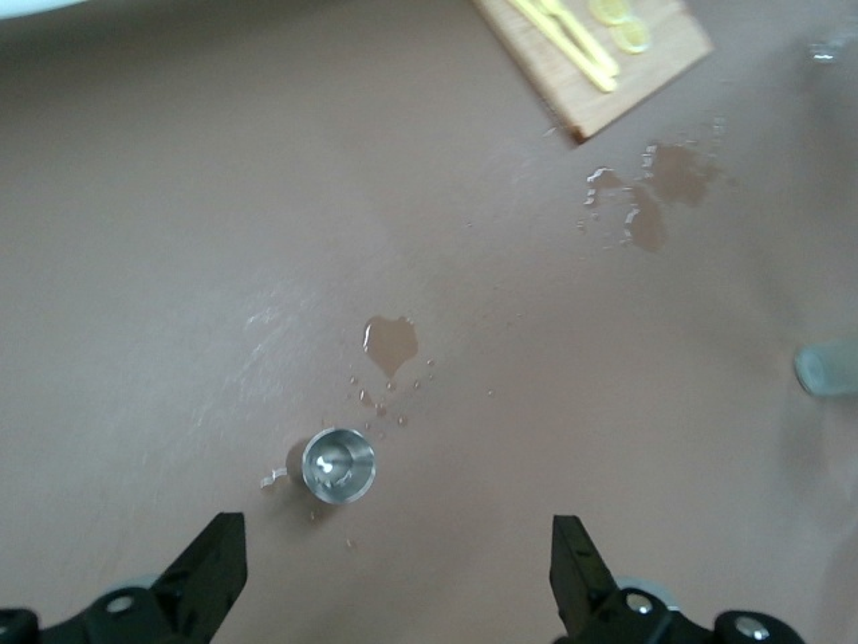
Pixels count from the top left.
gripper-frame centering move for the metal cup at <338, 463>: left: 5.3 centimeters and down: 4.3 centimeters
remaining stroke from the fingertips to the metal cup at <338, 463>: 17.7 centimeters
